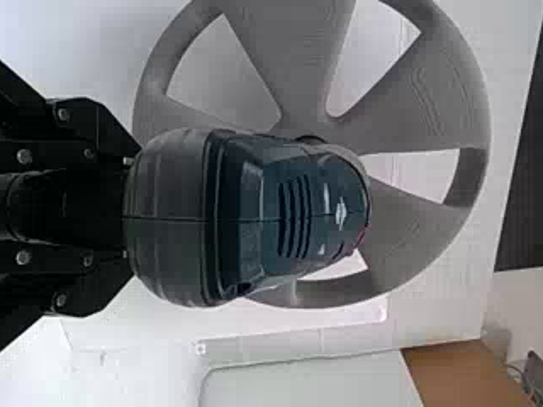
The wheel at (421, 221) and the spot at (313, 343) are 1.051 metres apart.
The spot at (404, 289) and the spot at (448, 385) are 0.350 metres apart.
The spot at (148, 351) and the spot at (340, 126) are 0.648 metres apart.
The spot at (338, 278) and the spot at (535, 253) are 1.231 metres apart.
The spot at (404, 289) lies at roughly 1.178 metres from the camera.
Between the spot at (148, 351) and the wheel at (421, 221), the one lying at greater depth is the spot at (148, 351).
